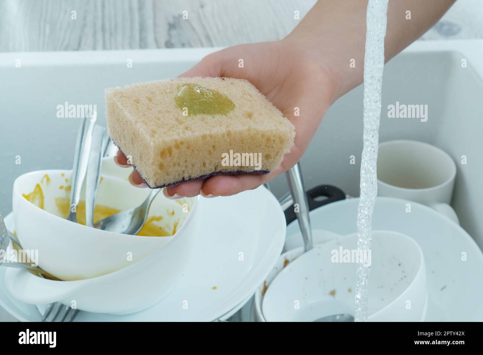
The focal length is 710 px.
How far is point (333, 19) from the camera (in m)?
0.624
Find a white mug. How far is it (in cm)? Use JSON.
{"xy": [417, 175], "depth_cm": 72.7}
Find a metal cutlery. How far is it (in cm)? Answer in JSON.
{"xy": [80, 163], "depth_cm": 55.5}
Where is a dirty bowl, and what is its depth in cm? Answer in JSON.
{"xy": [88, 242], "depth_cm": 47.7}
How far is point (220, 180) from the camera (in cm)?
49.4
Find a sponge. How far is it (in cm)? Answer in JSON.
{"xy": [196, 129], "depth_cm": 47.7}
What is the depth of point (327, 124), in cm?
70.1
